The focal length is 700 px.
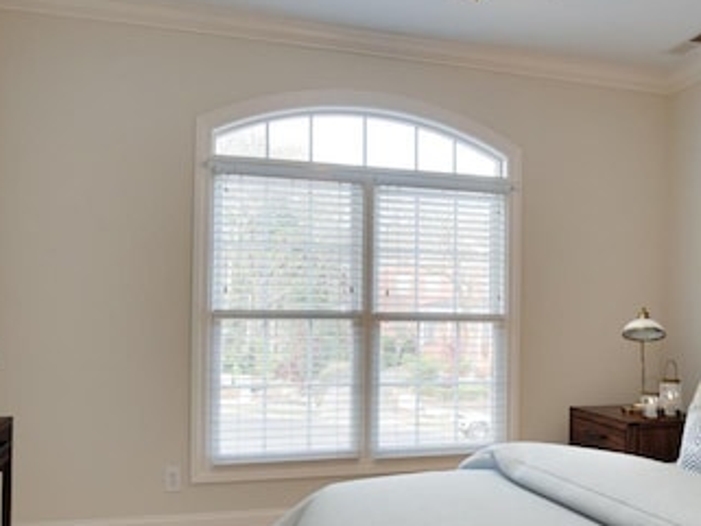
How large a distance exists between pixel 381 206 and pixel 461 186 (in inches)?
20.2

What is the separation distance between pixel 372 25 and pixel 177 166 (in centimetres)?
130

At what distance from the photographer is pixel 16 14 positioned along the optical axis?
142 inches

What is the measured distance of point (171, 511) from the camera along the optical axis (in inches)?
142

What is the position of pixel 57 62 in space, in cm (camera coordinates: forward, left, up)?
(364, 145, 99)

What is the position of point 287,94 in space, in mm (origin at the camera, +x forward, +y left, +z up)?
(3888, 335, 906)

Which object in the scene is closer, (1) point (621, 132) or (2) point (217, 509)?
(2) point (217, 509)

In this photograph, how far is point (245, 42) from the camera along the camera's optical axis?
3881mm

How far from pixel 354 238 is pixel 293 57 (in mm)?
1047

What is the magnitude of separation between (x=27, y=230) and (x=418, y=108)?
2186 millimetres

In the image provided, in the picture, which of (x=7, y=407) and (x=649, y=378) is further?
(x=649, y=378)

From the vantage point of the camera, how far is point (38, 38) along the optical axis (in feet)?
11.9

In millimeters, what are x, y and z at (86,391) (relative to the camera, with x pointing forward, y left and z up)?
(3558, 1329, -659)

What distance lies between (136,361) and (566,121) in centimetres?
292

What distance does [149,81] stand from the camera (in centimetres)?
374

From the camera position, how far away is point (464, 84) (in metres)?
4.19

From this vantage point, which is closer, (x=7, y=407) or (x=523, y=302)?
(x=7, y=407)

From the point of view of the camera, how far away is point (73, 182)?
11.9 ft

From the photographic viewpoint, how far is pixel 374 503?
2339mm

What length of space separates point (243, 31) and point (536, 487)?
2.80 metres

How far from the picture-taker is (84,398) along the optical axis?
3554mm
